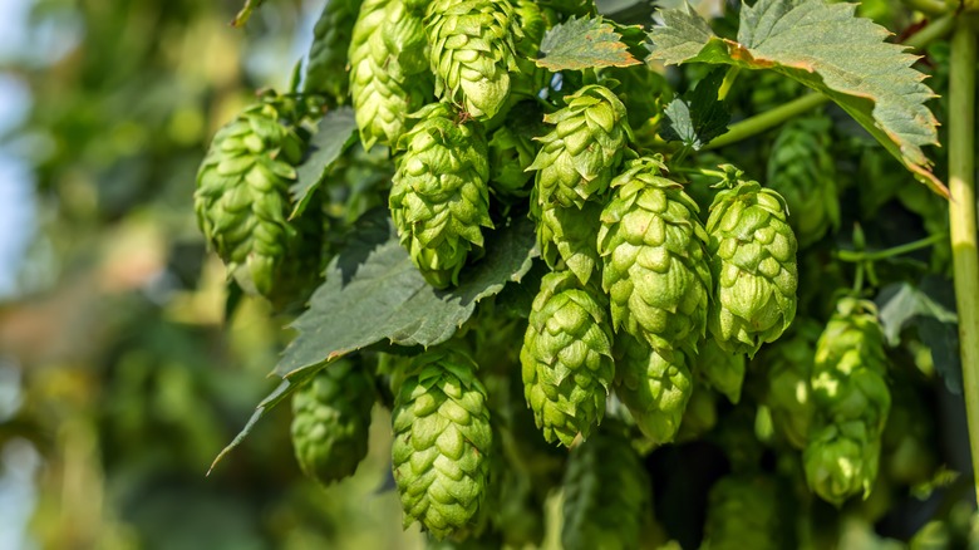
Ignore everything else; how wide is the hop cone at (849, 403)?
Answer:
1.8 cm.
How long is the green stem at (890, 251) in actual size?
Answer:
2.8 cm.
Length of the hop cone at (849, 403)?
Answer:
4.8 cm.
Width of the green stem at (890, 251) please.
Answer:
0.2 cm.
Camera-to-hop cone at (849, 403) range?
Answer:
44.7 cm.
